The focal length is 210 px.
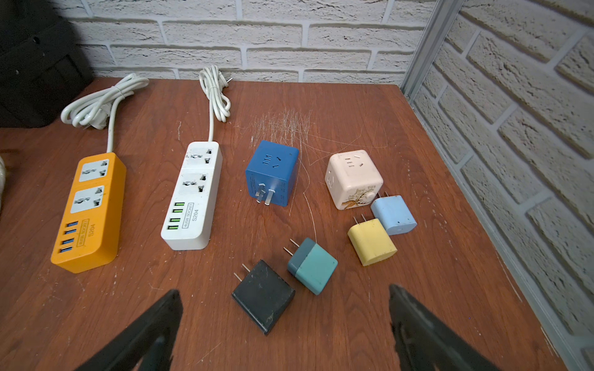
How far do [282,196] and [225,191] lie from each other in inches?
3.63

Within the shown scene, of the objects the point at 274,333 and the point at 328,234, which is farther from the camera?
the point at 328,234

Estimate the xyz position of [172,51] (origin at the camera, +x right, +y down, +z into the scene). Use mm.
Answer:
(-274, -289, 487)

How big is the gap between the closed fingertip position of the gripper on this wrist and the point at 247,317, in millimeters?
160

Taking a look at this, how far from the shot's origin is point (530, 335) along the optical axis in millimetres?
227

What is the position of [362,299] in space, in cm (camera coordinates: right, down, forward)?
(8.4, 12.4, 23.7)

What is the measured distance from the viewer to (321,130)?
0.411 metres

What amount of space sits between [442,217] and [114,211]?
45.9 centimetres

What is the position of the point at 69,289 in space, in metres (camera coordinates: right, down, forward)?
(-0.248, 0.112, 0.235)

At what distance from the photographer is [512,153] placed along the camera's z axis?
1.050 ft

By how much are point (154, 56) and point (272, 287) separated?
1.840ft

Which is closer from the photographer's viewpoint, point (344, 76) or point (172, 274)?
point (172, 274)

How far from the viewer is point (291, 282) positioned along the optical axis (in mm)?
246

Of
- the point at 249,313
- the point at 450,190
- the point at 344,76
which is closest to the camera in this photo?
the point at 249,313

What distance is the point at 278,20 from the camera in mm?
453

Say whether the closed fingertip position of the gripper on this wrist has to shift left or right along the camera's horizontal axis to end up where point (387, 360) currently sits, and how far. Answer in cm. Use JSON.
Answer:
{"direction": "right", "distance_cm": 9.7}

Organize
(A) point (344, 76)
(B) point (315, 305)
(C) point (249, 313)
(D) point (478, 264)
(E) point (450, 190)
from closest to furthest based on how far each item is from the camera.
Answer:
(C) point (249, 313)
(B) point (315, 305)
(D) point (478, 264)
(E) point (450, 190)
(A) point (344, 76)

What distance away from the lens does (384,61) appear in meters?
0.512

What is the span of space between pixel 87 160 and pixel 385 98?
1.898ft

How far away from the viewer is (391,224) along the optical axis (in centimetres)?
26.6

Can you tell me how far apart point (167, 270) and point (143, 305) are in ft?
0.124

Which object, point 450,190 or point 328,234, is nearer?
point 328,234

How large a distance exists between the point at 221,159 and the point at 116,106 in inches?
10.09

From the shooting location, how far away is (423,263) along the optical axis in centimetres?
26.6

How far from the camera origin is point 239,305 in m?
0.209

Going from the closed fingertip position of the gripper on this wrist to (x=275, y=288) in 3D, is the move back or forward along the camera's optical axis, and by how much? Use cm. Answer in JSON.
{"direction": "forward", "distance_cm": 12.1}

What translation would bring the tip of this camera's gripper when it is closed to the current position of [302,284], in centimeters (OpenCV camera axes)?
(1.4, 6.0, 15.0)
